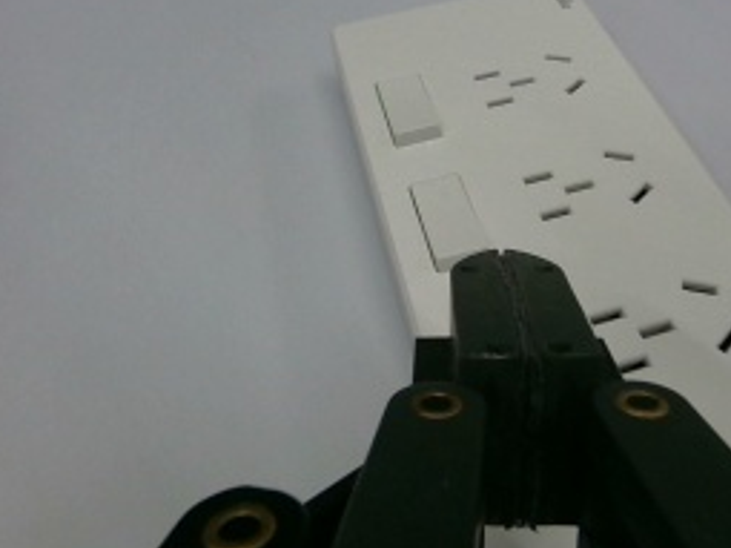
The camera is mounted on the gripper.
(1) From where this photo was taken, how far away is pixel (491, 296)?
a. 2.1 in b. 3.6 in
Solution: b. 3.6 in
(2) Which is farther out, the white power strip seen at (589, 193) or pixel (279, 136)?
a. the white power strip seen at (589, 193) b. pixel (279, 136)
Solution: b. pixel (279, 136)
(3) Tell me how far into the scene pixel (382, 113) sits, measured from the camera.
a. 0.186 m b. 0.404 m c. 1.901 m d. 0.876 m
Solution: a. 0.186 m
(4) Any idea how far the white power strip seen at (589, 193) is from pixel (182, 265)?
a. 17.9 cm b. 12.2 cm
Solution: b. 12.2 cm
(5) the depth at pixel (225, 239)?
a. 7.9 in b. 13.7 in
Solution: a. 7.9 in
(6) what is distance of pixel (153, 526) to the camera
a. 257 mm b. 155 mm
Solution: b. 155 mm
